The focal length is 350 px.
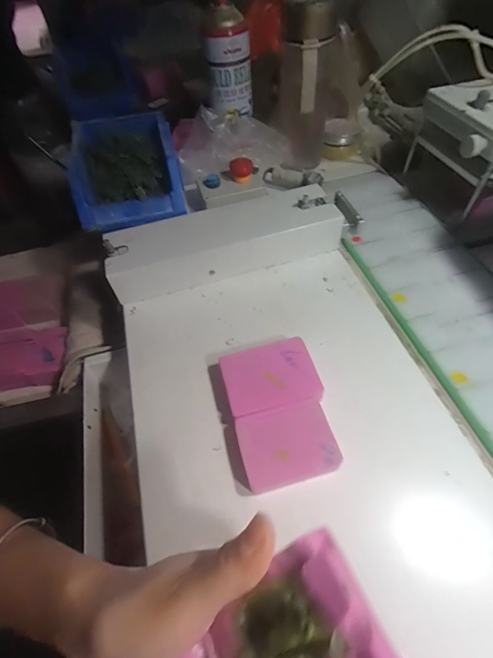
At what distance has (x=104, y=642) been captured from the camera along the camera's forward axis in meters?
0.139

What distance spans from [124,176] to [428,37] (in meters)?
0.343

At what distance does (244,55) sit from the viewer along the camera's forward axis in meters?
0.452

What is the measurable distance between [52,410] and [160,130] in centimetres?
35.3

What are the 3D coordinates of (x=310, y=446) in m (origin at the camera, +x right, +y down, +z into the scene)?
(0.047, 0.087, 0.256)

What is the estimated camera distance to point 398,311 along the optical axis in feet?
1.114

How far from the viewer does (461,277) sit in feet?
1.174

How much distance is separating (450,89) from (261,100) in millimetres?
317

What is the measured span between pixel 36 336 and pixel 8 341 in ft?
0.127

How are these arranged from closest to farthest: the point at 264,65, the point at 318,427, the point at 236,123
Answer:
the point at 318,427
the point at 236,123
the point at 264,65

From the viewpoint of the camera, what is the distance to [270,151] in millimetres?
484

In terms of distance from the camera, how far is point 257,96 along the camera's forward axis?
0.589 metres

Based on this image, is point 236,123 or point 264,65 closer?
point 236,123

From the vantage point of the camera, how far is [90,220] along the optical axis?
393 millimetres

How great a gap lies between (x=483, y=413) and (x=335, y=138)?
1.415 ft

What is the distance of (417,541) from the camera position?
0.505m

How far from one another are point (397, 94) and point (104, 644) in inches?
30.29

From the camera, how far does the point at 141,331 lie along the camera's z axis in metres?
0.356

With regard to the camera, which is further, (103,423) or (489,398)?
(103,423)

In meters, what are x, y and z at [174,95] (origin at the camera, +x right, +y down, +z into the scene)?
(-0.152, -0.492, 0.730)

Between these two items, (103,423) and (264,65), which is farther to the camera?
(264,65)

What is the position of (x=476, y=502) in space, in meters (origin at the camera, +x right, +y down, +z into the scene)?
(0.315, 0.238, 0.475)

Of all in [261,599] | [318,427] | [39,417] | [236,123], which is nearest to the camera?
[261,599]
